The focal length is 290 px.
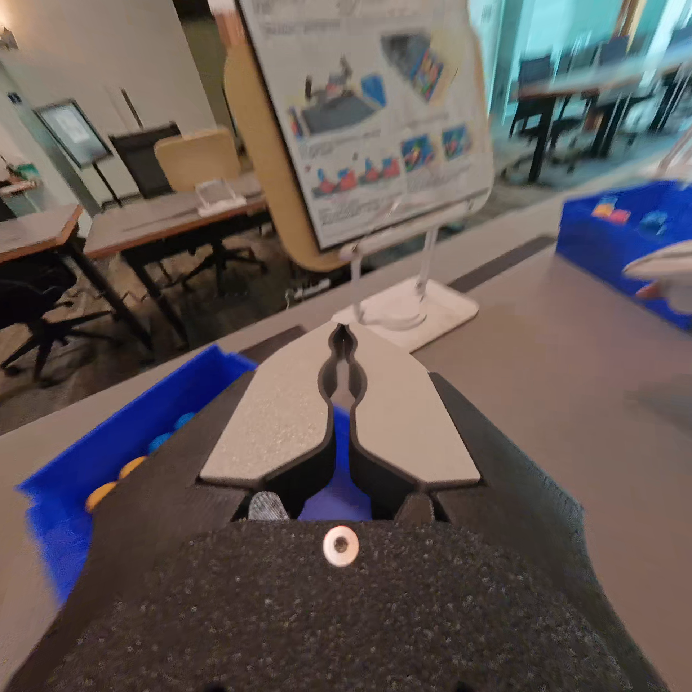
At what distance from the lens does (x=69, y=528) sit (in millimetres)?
251

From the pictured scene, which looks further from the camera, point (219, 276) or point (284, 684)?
point (219, 276)

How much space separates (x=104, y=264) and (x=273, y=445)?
408.2cm

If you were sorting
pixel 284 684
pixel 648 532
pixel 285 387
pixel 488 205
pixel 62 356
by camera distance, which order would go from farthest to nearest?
pixel 488 205
pixel 62 356
pixel 648 532
pixel 285 387
pixel 284 684

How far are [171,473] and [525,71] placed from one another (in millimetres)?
4272

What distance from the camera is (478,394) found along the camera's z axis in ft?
1.229

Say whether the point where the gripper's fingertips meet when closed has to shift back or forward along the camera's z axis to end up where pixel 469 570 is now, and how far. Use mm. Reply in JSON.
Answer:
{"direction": "back", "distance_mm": 97}

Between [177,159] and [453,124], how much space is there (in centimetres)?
139.0

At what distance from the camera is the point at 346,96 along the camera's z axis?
325 mm

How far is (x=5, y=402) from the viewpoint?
1.621 metres

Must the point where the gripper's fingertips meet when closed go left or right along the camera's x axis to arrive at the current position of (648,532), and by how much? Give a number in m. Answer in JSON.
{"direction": "right", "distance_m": 0.259}

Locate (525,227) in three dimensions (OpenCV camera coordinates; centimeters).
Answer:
(43.6, -28.8, 70.6)

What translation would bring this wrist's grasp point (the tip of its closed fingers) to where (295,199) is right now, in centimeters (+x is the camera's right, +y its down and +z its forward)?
(-5.7, -15.8, 18.8)

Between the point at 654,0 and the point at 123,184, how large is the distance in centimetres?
804.9

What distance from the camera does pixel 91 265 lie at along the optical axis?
1.504 metres

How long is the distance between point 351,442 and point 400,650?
0.125ft

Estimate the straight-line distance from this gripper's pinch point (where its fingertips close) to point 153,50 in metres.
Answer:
7.137

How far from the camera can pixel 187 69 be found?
4876 mm

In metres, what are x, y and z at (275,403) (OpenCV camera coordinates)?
(-0.020, 0.016, 0.082)

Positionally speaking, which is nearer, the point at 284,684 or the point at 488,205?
the point at 284,684

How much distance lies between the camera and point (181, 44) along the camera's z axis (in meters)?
4.716

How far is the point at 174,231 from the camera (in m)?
1.323

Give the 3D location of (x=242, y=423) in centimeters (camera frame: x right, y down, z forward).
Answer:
(-2.7, 2.0, 7.6)

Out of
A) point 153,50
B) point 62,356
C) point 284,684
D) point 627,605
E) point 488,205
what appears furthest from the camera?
point 153,50

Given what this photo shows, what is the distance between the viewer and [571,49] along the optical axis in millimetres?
4569

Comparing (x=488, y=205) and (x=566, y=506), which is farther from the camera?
(x=488, y=205)

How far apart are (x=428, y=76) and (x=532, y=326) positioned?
36.8 centimetres
